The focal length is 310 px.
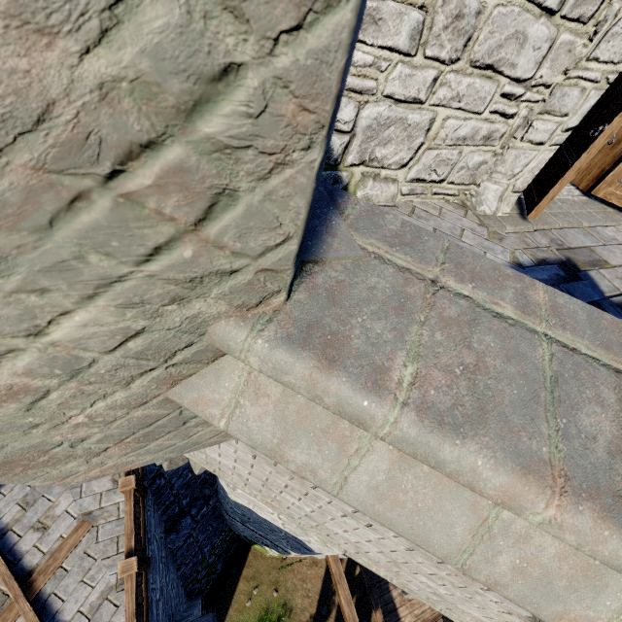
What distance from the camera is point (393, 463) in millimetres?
1003

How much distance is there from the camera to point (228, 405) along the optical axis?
1095 millimetres

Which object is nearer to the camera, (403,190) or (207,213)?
(207,213)

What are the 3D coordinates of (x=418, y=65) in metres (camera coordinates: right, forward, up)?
(0.87, 2.53, 2.00)

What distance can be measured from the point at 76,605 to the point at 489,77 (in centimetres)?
925

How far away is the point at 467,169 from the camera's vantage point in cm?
363

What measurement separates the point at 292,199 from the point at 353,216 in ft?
2.54

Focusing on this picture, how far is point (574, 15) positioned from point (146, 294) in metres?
4.06

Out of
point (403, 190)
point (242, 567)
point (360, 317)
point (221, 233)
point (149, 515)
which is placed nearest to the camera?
point (221, 233)

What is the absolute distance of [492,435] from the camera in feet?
2.80

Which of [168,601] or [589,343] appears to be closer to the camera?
[589,343]

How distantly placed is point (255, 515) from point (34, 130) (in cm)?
857

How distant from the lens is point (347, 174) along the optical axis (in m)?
3.14

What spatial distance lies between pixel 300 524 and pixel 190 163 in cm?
311

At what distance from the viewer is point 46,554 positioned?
216 inches

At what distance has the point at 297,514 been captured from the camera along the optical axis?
262 cm

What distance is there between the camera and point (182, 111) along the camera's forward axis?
467 mm

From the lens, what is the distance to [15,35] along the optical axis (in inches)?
14.0

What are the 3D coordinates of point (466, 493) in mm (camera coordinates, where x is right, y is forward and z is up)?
(486, 970, -568)

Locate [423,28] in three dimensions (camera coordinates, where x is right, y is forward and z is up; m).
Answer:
(0.84, 2.34, 2.12)

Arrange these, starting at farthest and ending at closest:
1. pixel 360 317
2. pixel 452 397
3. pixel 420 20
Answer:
1. pixel 420 20
2. pixel 360 317
3. pixel 452 397

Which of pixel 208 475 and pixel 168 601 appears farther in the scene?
pixel 208 475

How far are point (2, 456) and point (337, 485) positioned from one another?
119 centimetres
